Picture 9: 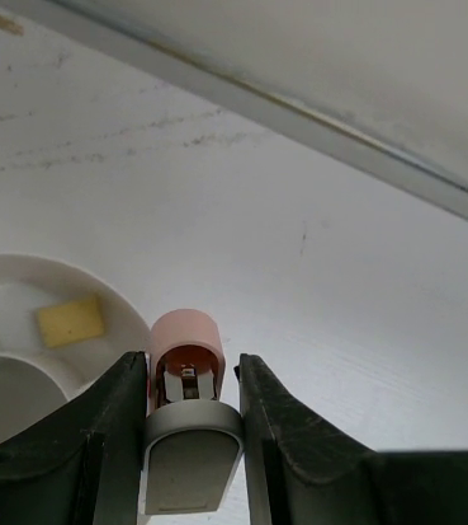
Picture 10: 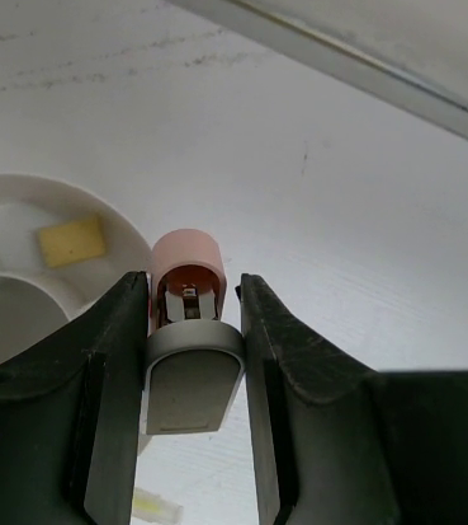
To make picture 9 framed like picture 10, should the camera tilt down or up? Down
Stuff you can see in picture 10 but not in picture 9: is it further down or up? Down
